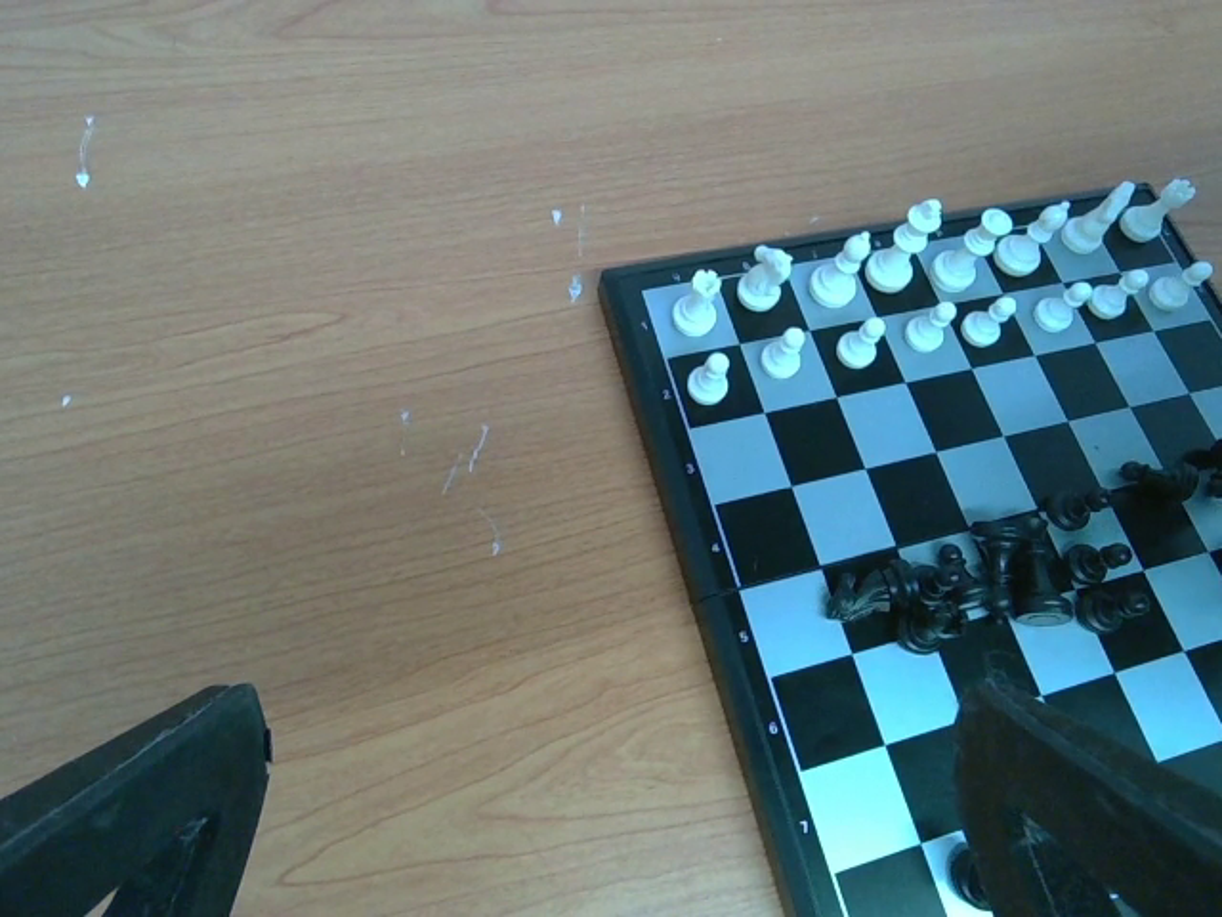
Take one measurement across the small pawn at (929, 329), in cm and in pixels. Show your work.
Real span ≈ 2.1 cm
Edge pixels: (907, 342), (954, 316)
Span in the image = √((954 − 907)² + (342 − 316)²) = 54 px
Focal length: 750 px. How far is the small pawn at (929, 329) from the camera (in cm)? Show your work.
Depth = focal length × real span ÷ span in the image = 750 × 2.1 ÷ 54 = 29.2 cm
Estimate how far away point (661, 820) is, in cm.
25.1
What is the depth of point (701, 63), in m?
0.38
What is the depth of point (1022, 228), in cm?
34.1
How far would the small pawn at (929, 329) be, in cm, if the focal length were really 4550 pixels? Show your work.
Depth = focal length × real span ÷ span in the image = 4550 × 2.1 ÷ 54 = 176.9 cm
